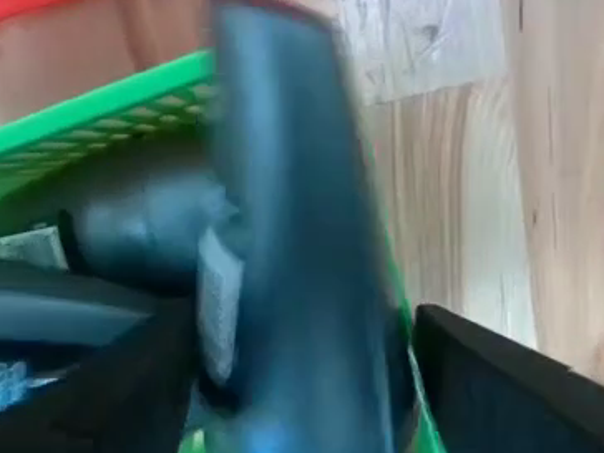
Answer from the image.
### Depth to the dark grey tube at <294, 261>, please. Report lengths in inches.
3.3 inches.

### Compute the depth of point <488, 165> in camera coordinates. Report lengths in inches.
6.5 inches.

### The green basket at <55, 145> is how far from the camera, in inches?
4.3 inches.

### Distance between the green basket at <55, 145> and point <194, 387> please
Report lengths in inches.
2.3 inches.

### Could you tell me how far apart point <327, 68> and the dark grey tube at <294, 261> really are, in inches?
1.2 inches.

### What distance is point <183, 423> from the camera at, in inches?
3.7 inches.

